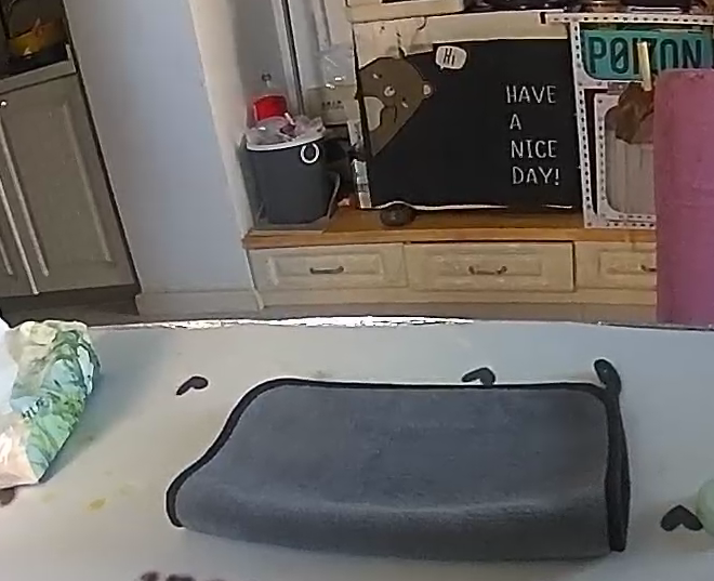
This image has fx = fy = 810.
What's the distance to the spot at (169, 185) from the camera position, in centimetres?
~244.1 centimetres.
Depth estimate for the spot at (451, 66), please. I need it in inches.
~83.6 inches.
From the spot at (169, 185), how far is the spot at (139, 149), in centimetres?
~14.9 centimetres.
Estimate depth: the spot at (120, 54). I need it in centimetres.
~227.4 centimetres.
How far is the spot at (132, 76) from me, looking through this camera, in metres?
~2.294 metres.
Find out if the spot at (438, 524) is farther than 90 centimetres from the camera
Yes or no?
No.
